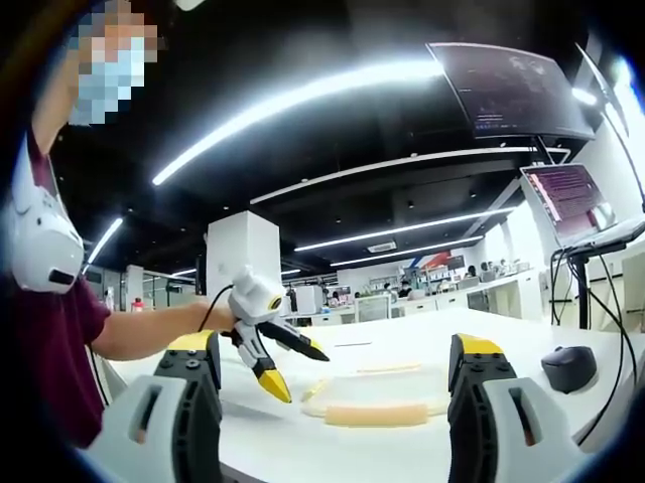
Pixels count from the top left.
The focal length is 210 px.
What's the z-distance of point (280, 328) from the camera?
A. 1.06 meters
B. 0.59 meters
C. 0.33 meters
C. 0.33 meters

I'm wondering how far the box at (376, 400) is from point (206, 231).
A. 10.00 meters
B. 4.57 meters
B. 4.57 meters

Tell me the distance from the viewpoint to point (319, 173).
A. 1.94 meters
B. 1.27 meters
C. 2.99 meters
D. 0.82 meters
C. 2.99 meters

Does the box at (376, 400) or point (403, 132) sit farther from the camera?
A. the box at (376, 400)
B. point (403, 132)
B. point (403, 132)

